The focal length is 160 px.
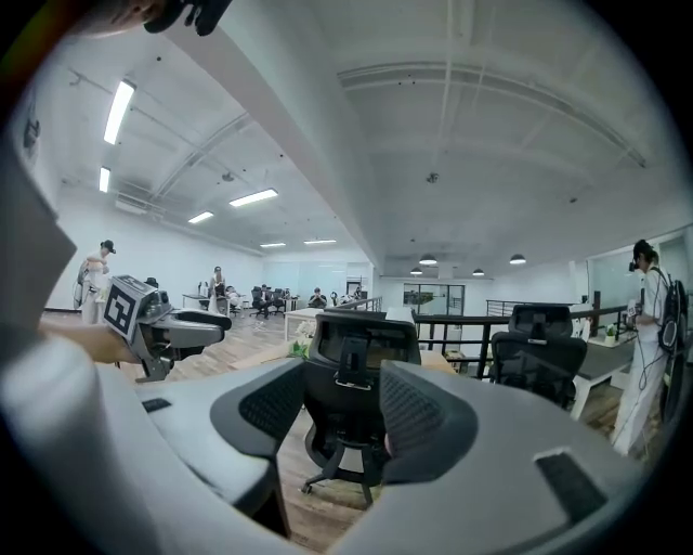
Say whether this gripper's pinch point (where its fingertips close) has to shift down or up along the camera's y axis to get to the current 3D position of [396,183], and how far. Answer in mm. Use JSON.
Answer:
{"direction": "up", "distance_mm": 1921}

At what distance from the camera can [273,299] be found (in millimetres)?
5659

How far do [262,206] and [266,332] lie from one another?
3.417 metres

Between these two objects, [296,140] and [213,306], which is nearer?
[296,140]

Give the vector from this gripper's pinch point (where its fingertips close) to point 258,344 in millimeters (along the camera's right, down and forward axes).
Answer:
(-1722, 1286, 2739)

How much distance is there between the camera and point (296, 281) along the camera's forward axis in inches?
219.72

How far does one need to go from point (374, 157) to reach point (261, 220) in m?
4.226

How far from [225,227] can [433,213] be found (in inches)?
270.15

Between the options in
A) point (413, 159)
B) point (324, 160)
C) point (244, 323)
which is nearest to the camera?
point (324, 160)

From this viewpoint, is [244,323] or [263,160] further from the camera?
[244,323]

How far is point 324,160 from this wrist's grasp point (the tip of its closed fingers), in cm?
136.8

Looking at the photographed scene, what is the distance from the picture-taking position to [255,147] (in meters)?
2.126

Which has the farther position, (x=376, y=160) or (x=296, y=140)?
(x=376, y=160)

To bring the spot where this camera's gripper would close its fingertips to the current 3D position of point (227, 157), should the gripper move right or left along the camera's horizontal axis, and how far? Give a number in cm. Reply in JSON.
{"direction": "left", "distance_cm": 218.0}

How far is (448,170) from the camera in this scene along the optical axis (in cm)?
235.6

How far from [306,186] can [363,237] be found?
1920 mm

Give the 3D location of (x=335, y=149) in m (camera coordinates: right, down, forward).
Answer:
(-0.102, -1.176, 1.282)

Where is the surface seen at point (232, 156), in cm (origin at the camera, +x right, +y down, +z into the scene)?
(-209.0, -219.5, 222.5)

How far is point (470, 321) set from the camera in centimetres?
122.9

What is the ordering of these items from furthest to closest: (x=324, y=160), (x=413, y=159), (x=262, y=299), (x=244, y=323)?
(x=262, y=299)
(x=244, y=323)
(x=413, y=159)
(x=324, y=160)

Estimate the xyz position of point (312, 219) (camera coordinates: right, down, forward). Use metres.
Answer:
(-1.068, -1.792, 4.937)

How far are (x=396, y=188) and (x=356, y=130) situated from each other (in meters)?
1.585

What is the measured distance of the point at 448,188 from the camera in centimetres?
281.7

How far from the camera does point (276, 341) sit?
3101 millimetres

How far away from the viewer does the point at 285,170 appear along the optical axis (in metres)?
2.814

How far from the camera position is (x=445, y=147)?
189.9 centimetres

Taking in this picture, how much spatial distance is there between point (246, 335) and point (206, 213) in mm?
3006
